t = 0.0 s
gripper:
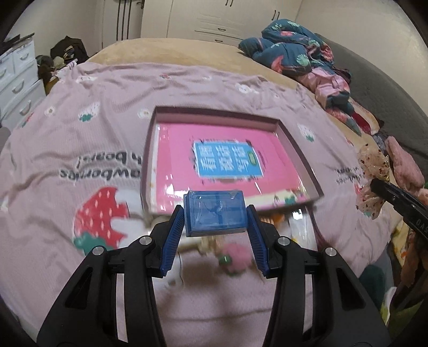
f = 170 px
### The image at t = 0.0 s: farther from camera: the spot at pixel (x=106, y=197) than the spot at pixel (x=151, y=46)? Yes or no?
no

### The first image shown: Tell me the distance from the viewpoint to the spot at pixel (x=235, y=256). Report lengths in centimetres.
about 16.9 centimeters

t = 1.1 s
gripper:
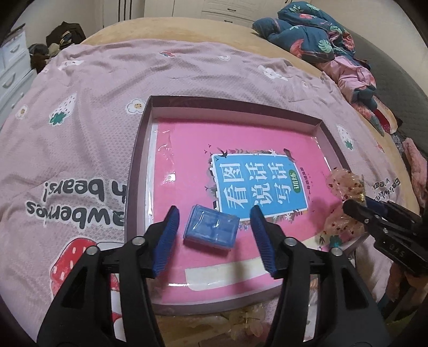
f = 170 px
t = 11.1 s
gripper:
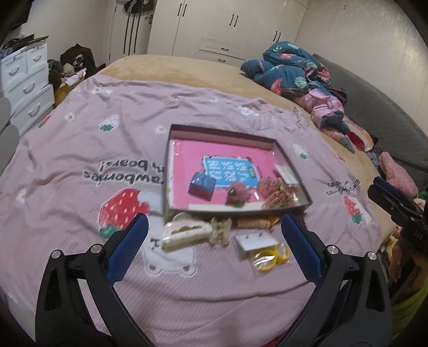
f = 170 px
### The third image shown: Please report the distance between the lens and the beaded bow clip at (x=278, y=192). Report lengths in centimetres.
about 32.6 centimeters

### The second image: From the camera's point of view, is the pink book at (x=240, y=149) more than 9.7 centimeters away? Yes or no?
yes

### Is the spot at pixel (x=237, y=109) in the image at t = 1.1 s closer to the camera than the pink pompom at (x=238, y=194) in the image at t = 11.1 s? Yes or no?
yes

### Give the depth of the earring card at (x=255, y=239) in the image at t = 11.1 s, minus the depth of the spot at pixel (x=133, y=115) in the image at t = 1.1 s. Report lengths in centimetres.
4.7 centimeters

